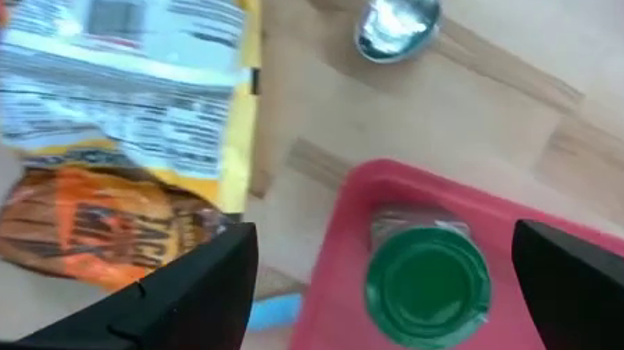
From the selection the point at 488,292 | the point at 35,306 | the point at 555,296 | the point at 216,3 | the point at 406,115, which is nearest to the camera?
the point at 555,296

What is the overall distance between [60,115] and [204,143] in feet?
0.228

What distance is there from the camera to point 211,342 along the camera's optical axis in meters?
0.082

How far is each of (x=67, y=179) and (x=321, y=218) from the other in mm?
144

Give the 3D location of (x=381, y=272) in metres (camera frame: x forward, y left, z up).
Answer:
(0.156, -0.024, -0.034)

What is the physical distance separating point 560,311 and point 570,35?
212mm

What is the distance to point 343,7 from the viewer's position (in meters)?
0.261

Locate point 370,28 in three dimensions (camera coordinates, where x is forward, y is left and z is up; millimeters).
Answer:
(244, -32, 80)

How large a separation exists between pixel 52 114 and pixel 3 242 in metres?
0.078

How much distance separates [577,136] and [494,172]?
5.2cm

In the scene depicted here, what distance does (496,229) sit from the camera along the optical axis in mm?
253

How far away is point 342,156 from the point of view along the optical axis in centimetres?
26.4

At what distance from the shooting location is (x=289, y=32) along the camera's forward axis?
0.872 ft

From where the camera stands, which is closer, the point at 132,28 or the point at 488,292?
the point at 488,292

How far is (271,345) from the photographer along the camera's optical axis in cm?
27.3

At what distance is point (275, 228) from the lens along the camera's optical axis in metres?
0.271

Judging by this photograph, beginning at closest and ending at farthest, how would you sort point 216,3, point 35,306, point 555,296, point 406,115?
point 555,296
point 216,3
point 406,115
point 35,306

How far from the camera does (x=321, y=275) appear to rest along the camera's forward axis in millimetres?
268

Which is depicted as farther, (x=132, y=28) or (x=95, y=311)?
(x=132, y=28)

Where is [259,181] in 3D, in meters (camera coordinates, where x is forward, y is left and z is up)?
(0.271, 0.030, -0.004)

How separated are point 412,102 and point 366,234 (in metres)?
0.081

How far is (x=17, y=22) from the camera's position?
23.8cm
